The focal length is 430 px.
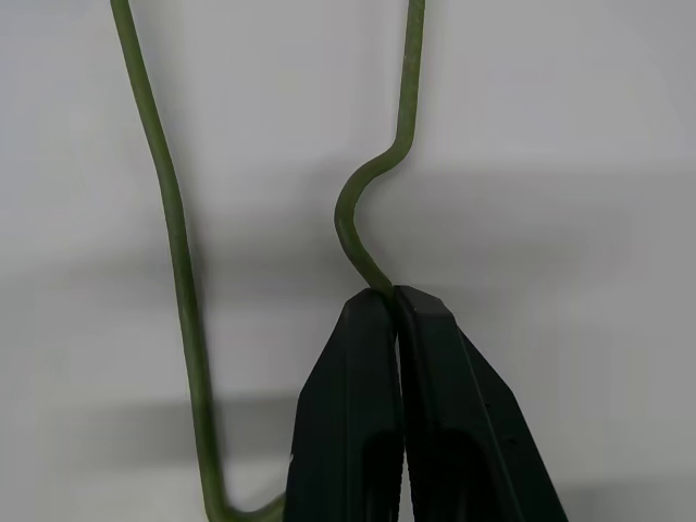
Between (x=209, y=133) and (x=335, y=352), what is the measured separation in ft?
0.198

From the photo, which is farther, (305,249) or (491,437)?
(305,249)

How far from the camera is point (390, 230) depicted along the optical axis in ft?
0.329

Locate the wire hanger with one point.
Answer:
(174, 249)

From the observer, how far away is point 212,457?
0.316 ft

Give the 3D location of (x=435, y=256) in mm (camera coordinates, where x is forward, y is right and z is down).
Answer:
(102, 22, -1)

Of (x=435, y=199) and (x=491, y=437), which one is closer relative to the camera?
(x=491, y=437)

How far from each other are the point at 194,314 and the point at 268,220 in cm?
2.7

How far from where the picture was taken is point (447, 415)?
62 mm

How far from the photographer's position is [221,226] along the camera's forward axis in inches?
3.91

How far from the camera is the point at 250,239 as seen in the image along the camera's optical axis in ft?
0.328

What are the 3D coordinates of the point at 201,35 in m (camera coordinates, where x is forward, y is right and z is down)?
(0.099, -0.033, -0.053)

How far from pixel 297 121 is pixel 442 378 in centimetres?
6.8

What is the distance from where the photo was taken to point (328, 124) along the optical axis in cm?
10.2

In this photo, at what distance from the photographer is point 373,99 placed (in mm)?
103

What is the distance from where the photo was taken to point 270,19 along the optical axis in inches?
3.97

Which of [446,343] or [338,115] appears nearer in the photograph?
[446,343]

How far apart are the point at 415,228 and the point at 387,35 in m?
0.047
